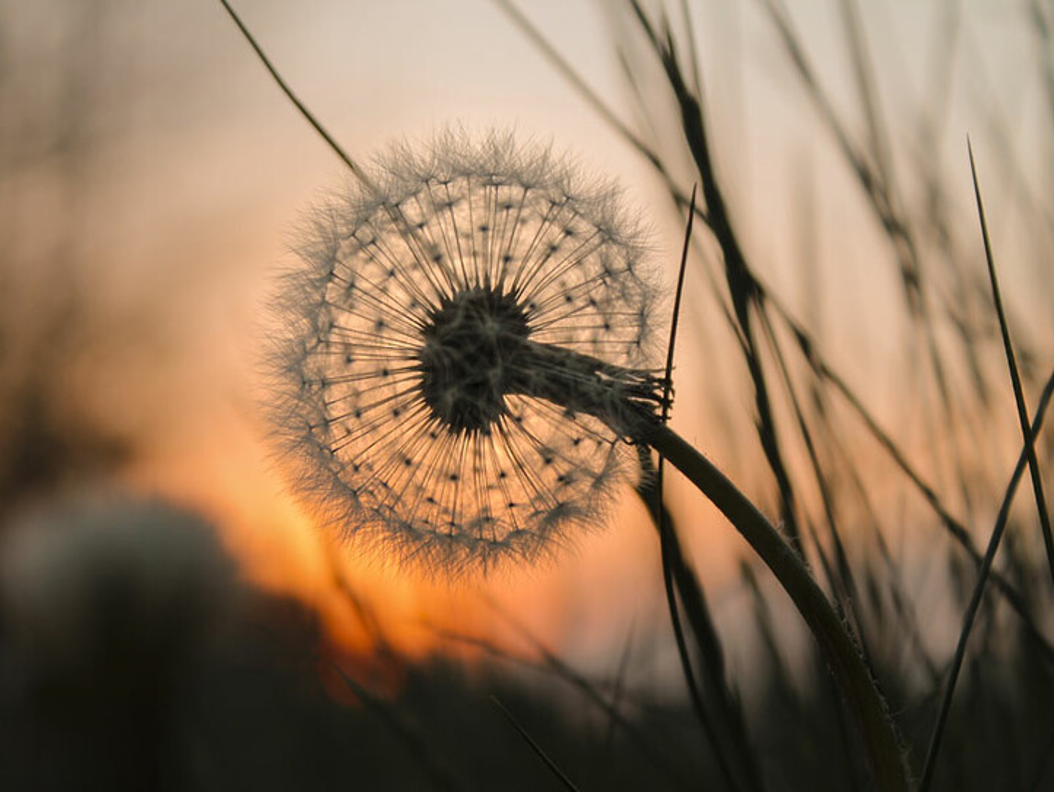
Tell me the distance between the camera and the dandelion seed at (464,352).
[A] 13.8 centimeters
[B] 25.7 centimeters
A

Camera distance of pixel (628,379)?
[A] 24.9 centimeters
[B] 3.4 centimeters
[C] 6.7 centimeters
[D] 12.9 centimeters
D

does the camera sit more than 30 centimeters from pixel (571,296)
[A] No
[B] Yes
A

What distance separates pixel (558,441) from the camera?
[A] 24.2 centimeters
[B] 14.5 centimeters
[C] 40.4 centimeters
B

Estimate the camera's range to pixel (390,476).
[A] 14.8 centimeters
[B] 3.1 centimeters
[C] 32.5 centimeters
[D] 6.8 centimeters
A

